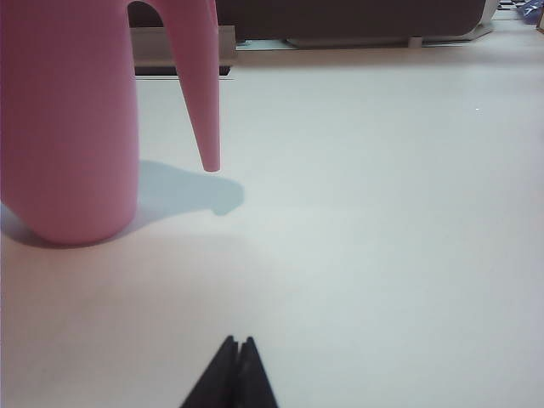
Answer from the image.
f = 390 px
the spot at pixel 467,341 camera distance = 234mm
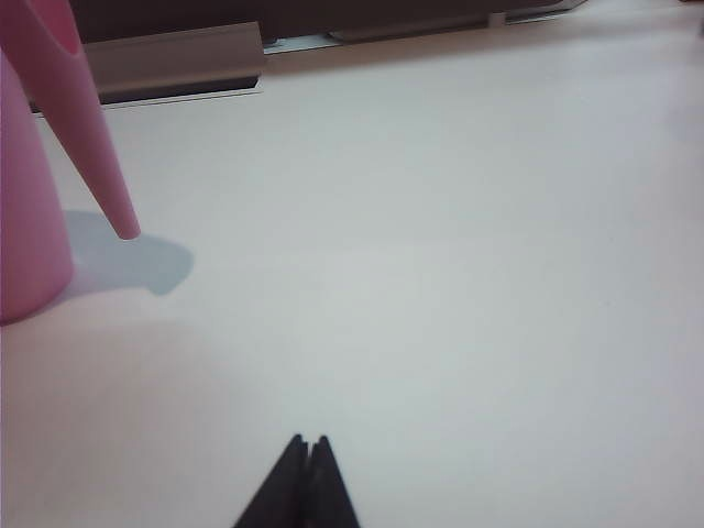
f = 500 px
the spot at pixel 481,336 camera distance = 269mm
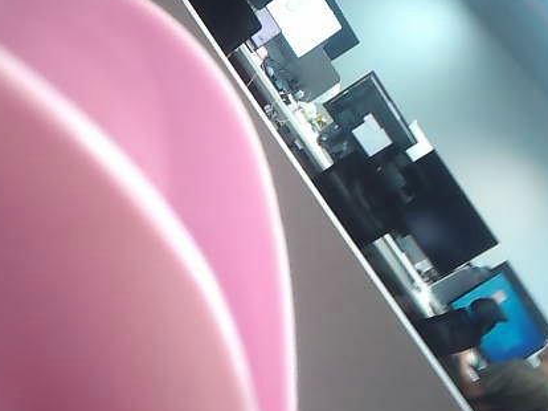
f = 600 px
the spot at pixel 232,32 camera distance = 2731mm
